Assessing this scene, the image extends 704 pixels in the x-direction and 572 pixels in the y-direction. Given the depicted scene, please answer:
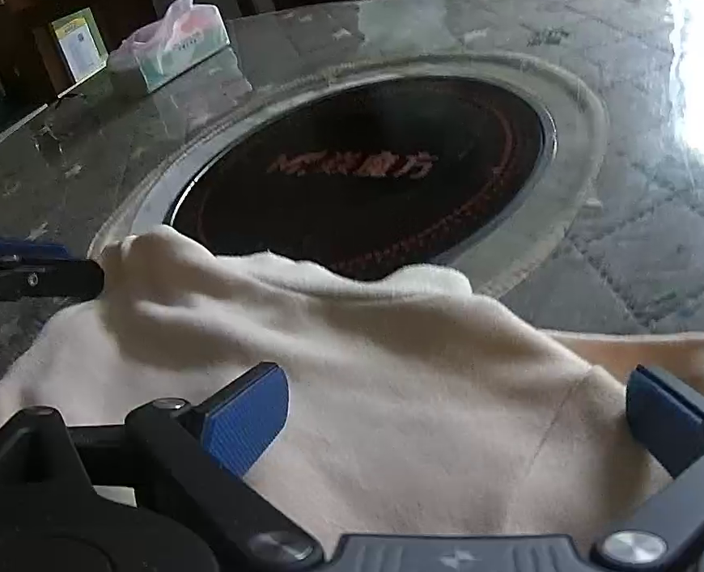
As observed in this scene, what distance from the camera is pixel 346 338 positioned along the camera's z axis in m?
0.208

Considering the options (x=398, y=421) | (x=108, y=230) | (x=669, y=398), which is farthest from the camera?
(x=108, y=230)

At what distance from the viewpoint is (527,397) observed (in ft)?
0.546

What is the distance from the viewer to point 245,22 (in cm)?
74.1

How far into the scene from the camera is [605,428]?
0.149m

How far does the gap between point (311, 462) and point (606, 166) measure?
0.202 meters

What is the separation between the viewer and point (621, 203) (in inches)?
9.76

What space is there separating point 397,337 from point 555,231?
0.312 ft

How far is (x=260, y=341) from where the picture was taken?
21.4cm

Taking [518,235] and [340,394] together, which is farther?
[518,235]

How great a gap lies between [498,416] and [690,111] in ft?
0.763

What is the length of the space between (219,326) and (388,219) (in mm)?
113

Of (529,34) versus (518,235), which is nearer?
(518,235)

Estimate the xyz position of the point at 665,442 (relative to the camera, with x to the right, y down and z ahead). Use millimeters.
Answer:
(61, 33, 106)

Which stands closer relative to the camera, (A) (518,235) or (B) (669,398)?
(B) (669,398)

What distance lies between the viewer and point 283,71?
52.0 centimetres

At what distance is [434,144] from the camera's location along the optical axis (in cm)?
34.4

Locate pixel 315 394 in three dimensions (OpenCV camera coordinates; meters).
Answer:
(-0.012, 0.035, 0.193)

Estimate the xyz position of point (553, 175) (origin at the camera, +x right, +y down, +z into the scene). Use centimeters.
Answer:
(9.8, -5.4, 28.0)

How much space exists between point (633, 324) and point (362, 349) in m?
0.095

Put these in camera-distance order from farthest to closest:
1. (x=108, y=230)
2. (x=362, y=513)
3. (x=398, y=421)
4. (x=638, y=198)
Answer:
1. (x=108, y=230)
2. (x=638, y=198)
3. (x=398, y=421)
4. (x=362, y=513)

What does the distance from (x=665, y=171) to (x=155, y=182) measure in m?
0.340

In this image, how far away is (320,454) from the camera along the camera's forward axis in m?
0.174
